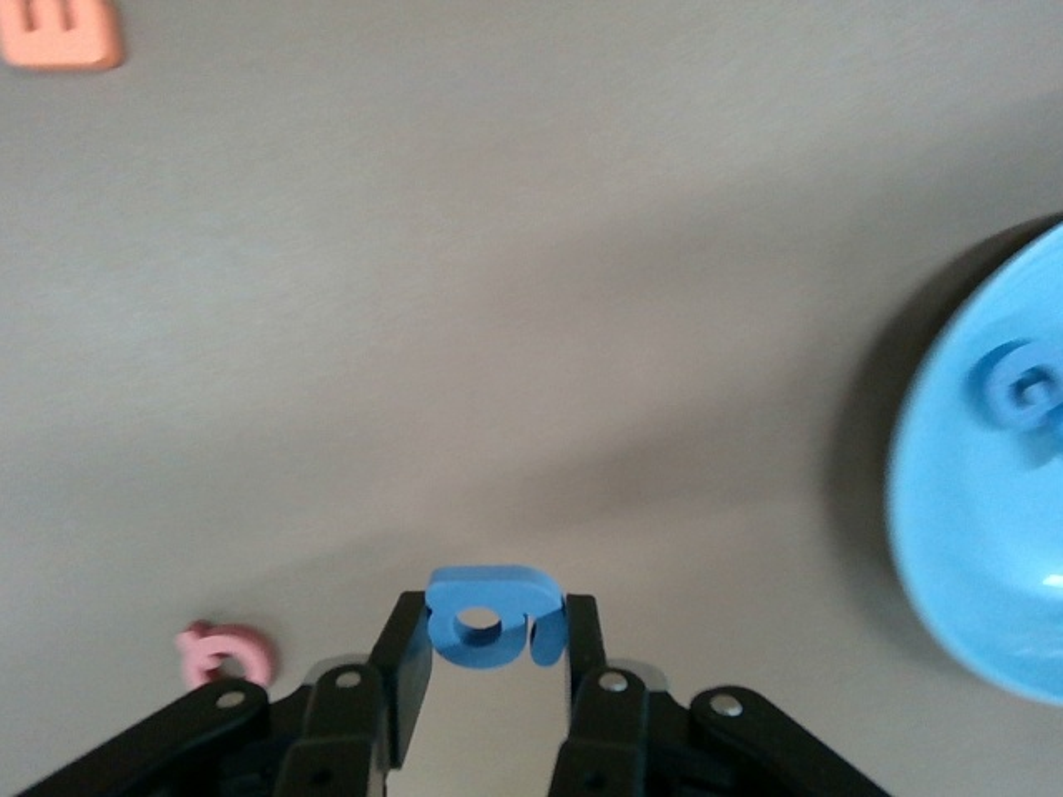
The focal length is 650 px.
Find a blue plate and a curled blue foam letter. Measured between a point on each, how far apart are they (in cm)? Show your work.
Blue plate: at (975, 457), depth ≈ 24.4 cm
Curled blue foam letter: at (522, 596), depth ≈ 14.9 cm
Difference across the image ≈ 17.3 cm
Depth difference = 24.4 - 14.9 = 9.5 cm
Total distance = √(difference across the image² + depth difference²) = √(17.3² + 9.5²) = 19.7 cm
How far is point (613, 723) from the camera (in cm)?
10.4
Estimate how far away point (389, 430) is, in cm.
23.9
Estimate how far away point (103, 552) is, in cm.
24.7
